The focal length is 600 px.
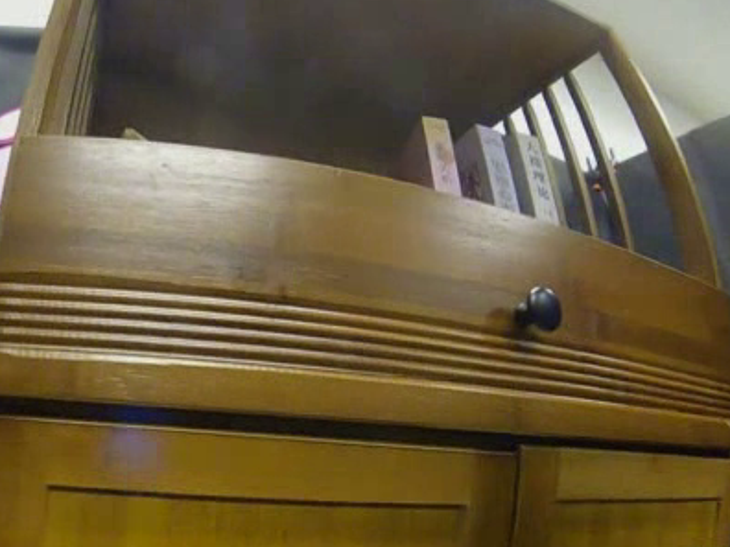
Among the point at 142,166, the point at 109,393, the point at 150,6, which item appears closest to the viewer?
the point at 109,393

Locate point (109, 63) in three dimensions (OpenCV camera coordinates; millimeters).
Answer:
(-266, -302, 624)

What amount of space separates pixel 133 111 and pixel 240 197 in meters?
0.505

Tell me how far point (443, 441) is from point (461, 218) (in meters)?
0.136

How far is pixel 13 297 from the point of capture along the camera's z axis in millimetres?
204

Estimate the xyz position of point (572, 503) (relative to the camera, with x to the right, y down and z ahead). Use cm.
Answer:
(12.9, 13.4, 30.5)

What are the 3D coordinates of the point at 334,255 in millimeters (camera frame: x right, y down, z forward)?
(-14, -10, 281)

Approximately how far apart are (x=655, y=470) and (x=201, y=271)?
321mm

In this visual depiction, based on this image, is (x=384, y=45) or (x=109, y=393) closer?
(x=109, y=393)

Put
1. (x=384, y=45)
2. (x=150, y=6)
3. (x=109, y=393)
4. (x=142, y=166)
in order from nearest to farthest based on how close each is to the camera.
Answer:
(x=109, y=393), (x=142, y=166), (x=150, y=6), (x=384, y=45)

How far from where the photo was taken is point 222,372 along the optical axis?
9.11 inches

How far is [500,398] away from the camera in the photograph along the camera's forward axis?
297 millimetres

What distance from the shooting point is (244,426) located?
23.2 cm

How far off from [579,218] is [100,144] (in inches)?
21.53

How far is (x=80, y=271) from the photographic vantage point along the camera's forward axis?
0.727 feet

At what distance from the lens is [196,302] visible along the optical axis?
0.785 ft

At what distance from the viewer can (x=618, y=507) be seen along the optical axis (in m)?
0.324

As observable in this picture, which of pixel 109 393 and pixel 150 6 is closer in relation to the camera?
pixel 109 393

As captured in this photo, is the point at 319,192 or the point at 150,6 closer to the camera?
the point at 319,192

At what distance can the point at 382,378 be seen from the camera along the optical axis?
0.882 feet

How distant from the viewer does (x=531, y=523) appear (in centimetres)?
28.8

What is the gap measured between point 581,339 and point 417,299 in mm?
122

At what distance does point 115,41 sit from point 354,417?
1.883 ft
